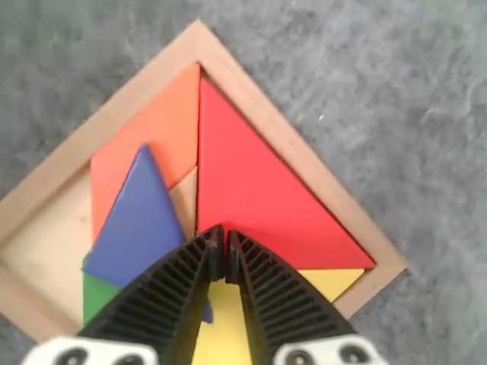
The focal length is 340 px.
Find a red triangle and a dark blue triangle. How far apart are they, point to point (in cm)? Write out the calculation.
Red triangle: at (249, 192), depth ~ 12.4 cm
Dark blue triangle: at (141, 231), depth ~ 11.5 cm
Offset in the image plane ~ 3.8 cm
Depth offset = 12.4 - 11.5 = 0.9 cm
Straight-line distance = sqrt(offset in the image plane**2 + depth offset**2) = sqrt(3.8**2 + 0.9**2) = 3.9 cm
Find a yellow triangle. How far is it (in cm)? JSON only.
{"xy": [222, 344], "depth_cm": 13.3}
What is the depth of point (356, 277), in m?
0.13
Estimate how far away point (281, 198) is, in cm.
12.6
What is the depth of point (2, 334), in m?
0.13
